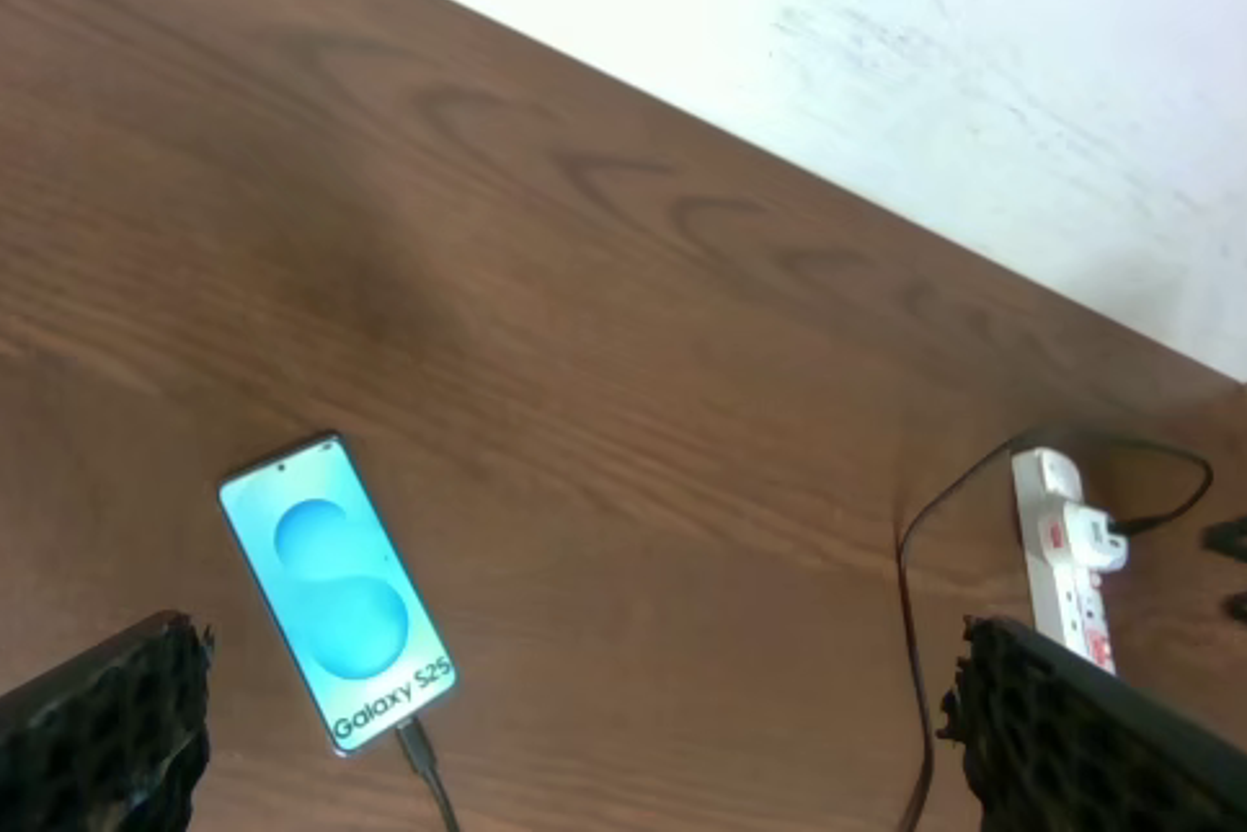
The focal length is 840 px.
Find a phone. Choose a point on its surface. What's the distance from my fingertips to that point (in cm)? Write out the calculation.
Where the fingertips would meet: at (571, 664), depth ≈ 9.5 cm
Phone: at (347, 608), depth ≈ 42.1 cm
Ahead = object depth − fingertip depth = 42.1 − 9.5 = 32.6 cm
Right of the fingertips ≈ -11.6 cm
Down from the fingertips ≈ 8.7 cm
Total distance = √(ahead² + right² + down²) = √(32.6² + (-11.6)² + 8.7²) = 35.7 cm
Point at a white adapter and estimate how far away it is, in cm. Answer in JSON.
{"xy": [1075, 549], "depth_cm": 63.9}
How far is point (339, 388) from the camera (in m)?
0.468
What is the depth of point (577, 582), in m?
0.493
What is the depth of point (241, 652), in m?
0.398
